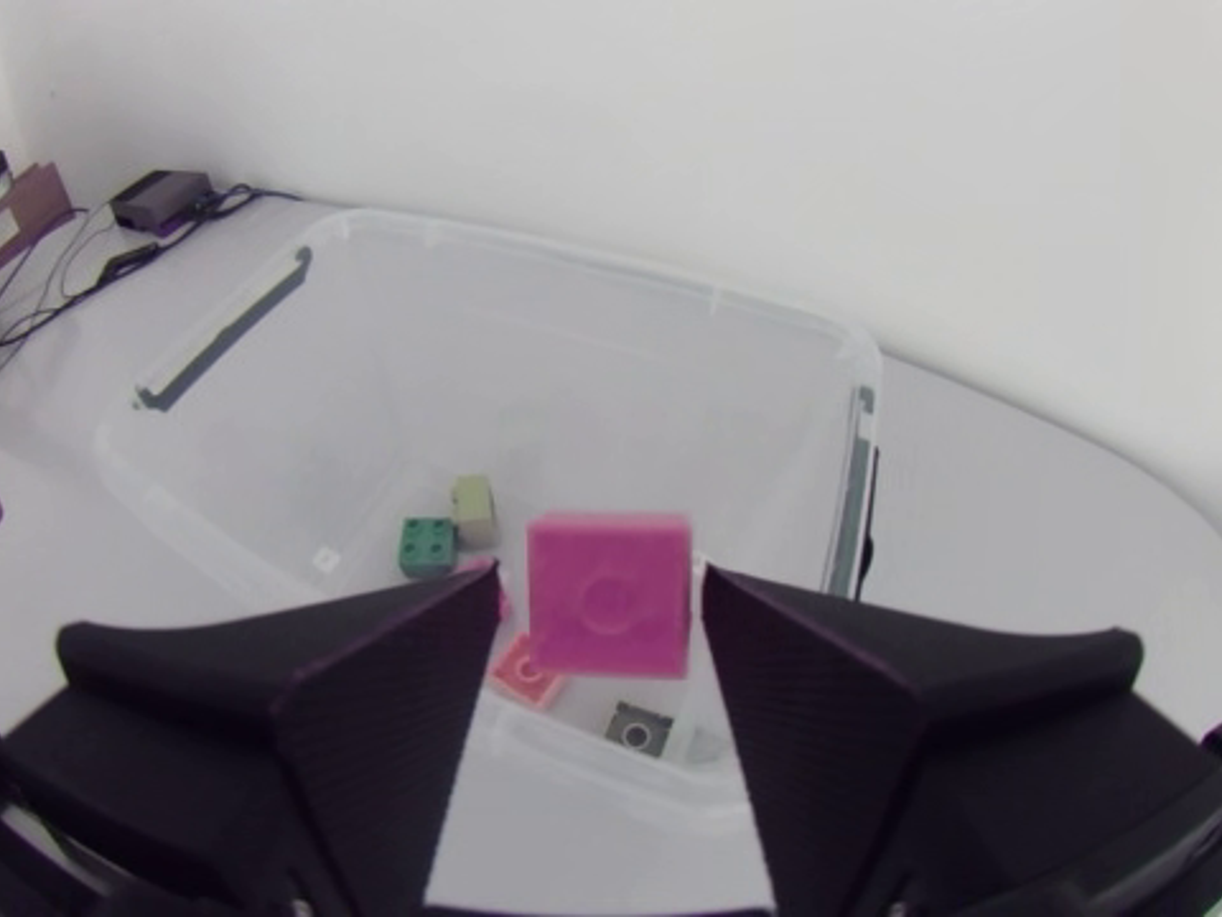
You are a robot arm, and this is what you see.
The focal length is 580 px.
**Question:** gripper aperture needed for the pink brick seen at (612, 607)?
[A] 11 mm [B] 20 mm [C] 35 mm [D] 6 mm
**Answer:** C

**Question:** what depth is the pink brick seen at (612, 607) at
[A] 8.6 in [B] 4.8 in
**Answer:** B

